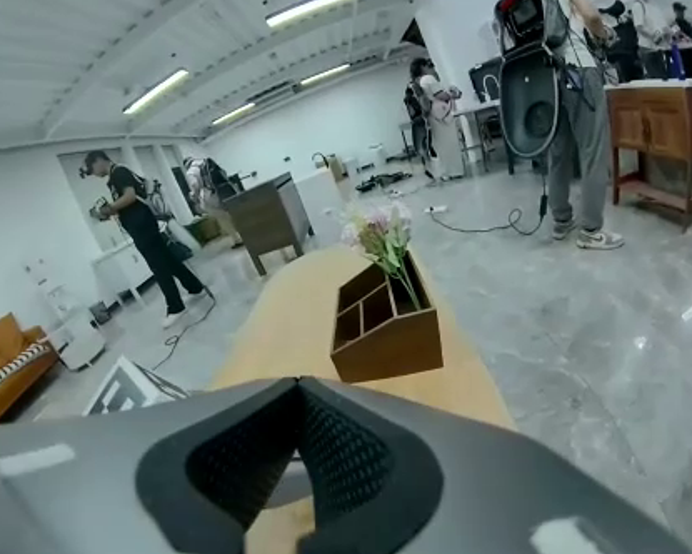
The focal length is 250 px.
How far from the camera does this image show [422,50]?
154.73 inches

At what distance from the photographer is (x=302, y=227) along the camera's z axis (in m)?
2.252

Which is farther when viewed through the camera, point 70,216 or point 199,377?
point 70,216

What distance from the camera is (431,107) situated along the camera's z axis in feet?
8.244

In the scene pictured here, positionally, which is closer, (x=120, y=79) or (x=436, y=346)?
(x=436, y=346)

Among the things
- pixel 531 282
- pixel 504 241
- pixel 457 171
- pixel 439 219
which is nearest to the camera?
pixel 531 282

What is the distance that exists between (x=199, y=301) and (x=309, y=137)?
150.40 inches

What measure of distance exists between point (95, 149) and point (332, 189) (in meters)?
3.822

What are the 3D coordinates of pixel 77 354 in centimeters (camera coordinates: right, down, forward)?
(-226.5, 74.8, 140.7)

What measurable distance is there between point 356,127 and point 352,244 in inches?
191.60

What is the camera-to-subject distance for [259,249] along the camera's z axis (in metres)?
1.988

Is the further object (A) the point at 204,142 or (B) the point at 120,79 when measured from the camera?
(A) the point at 204,142

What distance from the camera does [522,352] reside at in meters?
0.809

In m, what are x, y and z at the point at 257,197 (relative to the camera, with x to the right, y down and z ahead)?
(-0.666, -0.608, 1.782)

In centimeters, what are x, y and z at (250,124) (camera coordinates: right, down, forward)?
(-173.8, -293.1, 407.4)

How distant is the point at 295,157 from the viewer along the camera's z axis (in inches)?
179.45

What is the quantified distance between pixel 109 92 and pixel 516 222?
14.943ft

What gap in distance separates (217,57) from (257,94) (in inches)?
54.61

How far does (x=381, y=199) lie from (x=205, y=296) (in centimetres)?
229.8

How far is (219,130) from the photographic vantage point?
4.111 metres

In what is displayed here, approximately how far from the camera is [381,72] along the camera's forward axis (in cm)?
405.4

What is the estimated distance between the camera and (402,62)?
400.8 cm

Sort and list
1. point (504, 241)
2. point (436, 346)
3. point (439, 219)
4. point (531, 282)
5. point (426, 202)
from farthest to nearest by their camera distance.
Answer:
point (426, 202) → point (439, 219) → point (504, 241) → point (531, 282) → point (436, 346)
